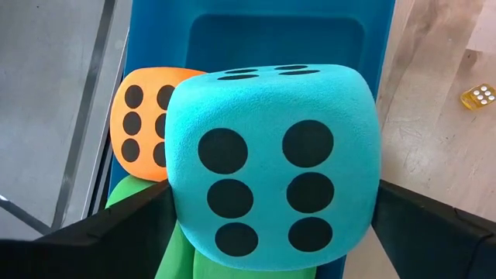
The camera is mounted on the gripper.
If the gripper stays where it is, which is farther from its fingertips, the orange-red die located at x=143, y=120 or the teal die located at x=273, y=167?
orange-red die
Using the bright green die located at x=128, y=186 as the baseline, is the teal die located at x=273, y=167 farther from the camera or closer to it?
closer
which direction does the teal die located at x=273, y=167 need to be dragged to reach the bright green die located at x=128, y=186, right or left?
left
Gripper should back off from the bright green die located at x=128, y=186. Down or up in the image?
up
